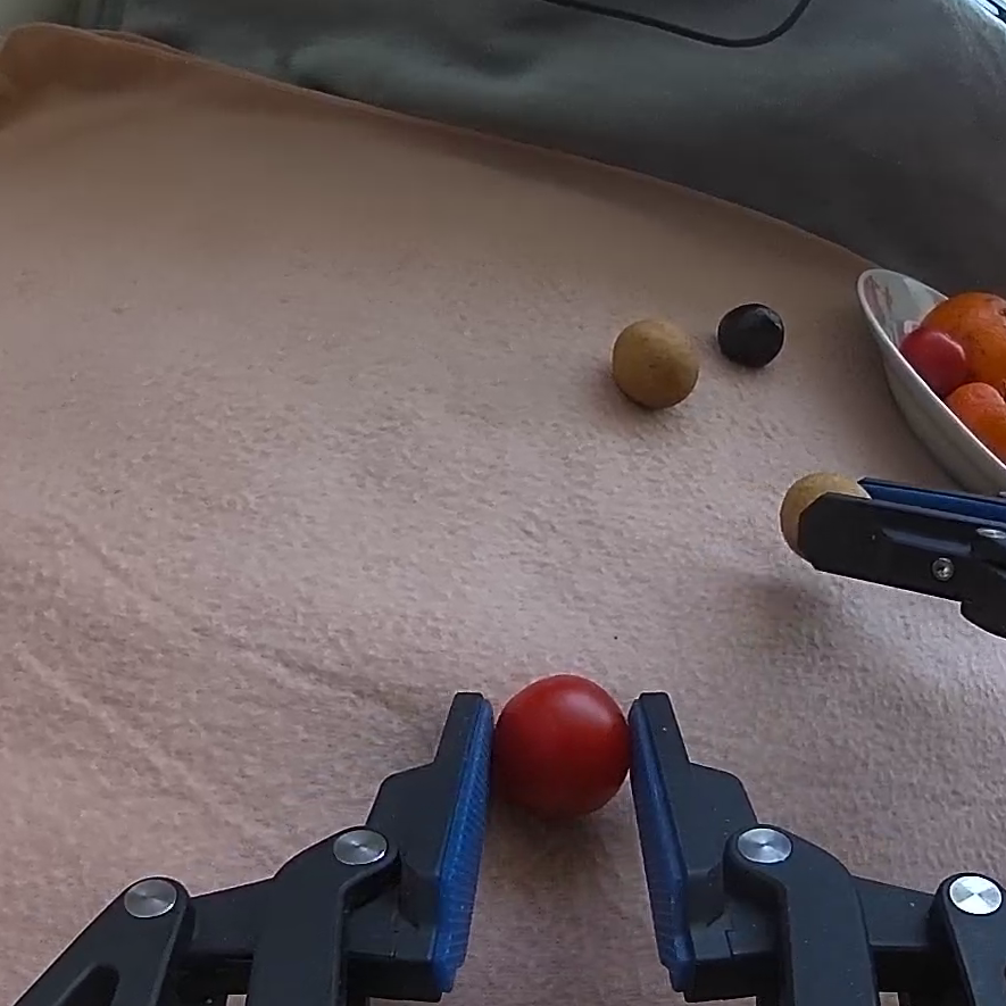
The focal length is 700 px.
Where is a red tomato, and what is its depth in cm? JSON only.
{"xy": [559, 734], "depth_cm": 11.3}
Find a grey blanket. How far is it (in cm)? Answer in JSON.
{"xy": [894, 171], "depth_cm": 30.2}
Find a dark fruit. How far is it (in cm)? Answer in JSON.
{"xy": [748, 334], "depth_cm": 24.3}
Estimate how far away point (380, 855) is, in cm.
7.6
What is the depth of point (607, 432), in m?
0.200
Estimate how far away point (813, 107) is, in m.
0.272
